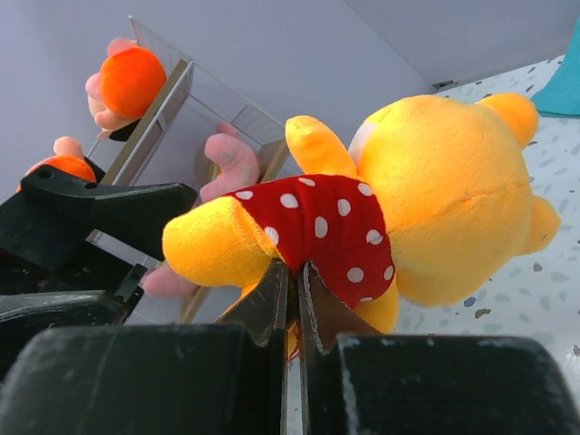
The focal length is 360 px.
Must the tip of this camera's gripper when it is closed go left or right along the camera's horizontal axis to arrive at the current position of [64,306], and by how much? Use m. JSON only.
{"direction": "left", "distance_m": 0.092}

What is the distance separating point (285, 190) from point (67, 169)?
15.31 inches

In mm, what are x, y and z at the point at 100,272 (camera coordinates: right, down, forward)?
(-133, 33, 239)

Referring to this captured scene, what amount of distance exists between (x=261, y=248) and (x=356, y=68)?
2.280ft

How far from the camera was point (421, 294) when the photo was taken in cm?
15.7

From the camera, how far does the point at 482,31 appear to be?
0.581 meters

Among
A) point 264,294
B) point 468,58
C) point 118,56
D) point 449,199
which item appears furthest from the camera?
point 468,58

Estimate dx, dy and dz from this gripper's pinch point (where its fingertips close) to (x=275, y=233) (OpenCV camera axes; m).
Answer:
(-0.006, -0.014, -0.023)

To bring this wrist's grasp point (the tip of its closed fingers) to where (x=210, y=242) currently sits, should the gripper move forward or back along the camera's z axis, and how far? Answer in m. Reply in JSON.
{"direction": "back", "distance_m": 0.022}

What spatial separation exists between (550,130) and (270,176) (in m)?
0.360

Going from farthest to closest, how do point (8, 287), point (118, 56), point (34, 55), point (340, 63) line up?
point (340, 63)
point (34, 55)
point (118, 56)
point (8, 287)

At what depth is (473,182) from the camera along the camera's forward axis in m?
0.140

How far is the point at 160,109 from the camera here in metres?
0.414

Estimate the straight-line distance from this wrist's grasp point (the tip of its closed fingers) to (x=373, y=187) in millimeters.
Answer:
47

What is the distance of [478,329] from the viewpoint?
389 mm

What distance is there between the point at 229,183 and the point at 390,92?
1.541 ft

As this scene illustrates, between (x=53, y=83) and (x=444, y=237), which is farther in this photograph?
(x=53, y=83)

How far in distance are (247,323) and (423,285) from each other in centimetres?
9.8

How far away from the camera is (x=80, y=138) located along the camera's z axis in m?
0.603

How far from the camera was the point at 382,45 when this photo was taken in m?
0.739

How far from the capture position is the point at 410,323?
1.559 ft

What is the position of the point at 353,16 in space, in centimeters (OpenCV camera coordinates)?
(11.5, -41.7, 71.4)

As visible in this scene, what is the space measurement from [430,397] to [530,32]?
0.680 m

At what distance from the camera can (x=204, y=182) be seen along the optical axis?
516mm

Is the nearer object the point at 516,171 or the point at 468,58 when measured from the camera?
the point at 516,171

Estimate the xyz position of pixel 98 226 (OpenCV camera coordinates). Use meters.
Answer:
(-0.128, 0.002, 0.227)
